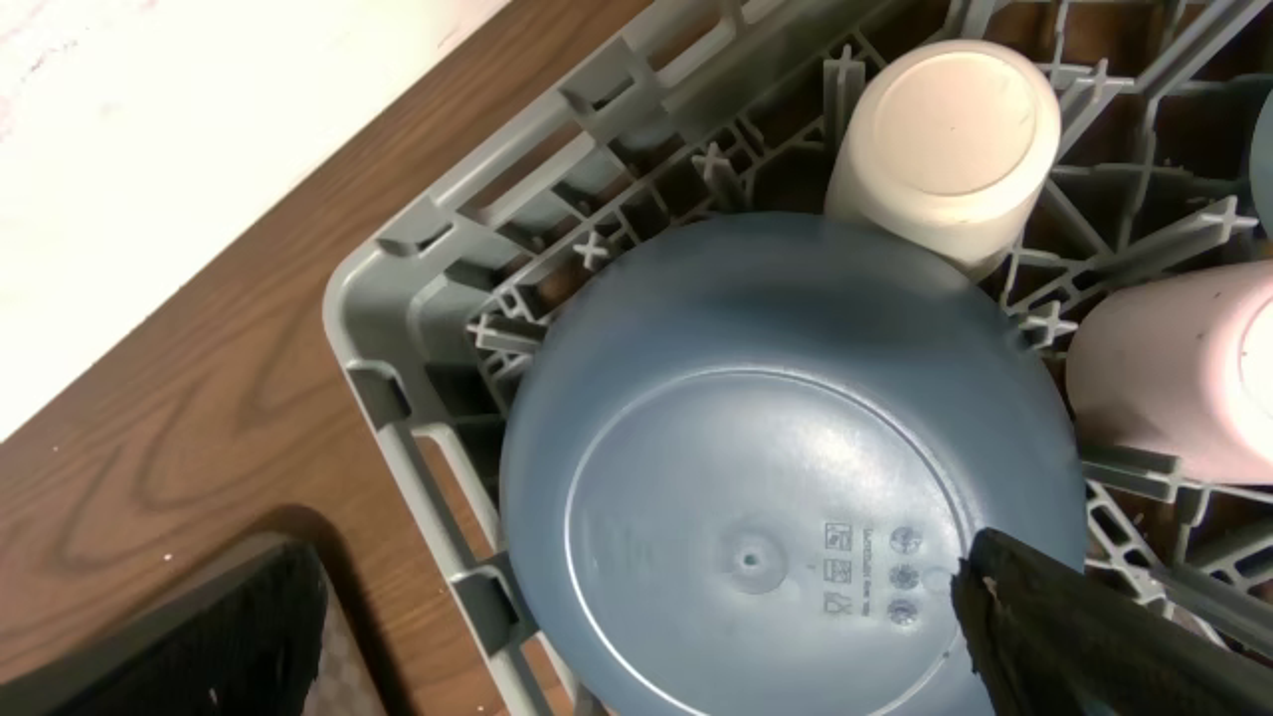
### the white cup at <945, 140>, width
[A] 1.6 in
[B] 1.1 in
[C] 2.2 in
[C] 2.2 in

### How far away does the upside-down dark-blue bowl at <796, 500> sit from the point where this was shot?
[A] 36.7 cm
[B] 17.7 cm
[B] 17.7 cm

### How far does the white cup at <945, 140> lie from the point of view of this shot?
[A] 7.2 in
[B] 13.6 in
[A] 7.2 in

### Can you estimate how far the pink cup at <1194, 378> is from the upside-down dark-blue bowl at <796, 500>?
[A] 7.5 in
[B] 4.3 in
[B] 4.3 in

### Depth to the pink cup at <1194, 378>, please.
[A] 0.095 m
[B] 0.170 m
[B] 0.170 m

